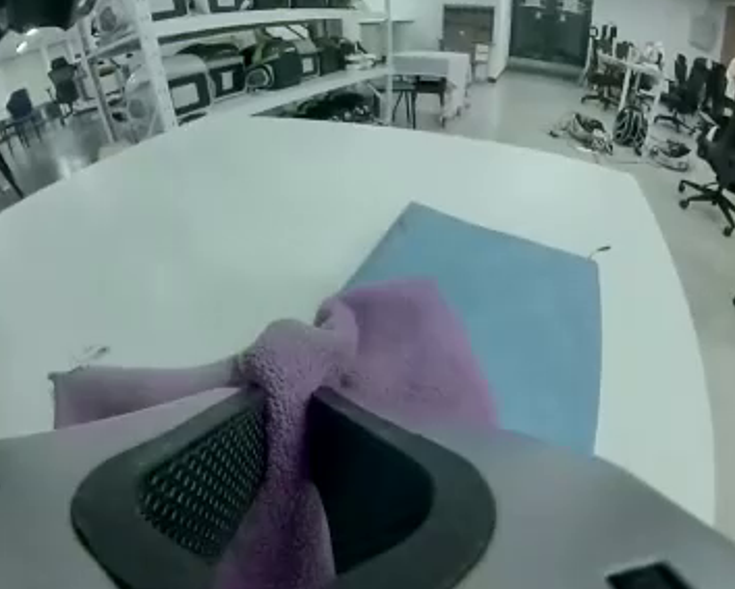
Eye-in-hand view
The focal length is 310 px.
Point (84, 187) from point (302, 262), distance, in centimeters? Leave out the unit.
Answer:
41.2
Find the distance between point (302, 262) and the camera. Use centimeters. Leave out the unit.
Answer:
22.6
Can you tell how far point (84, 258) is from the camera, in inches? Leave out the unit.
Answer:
8.7
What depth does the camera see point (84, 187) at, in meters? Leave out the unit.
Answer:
0.332
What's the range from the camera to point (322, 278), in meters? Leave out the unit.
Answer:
0.214
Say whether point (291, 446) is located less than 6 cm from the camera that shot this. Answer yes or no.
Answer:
no
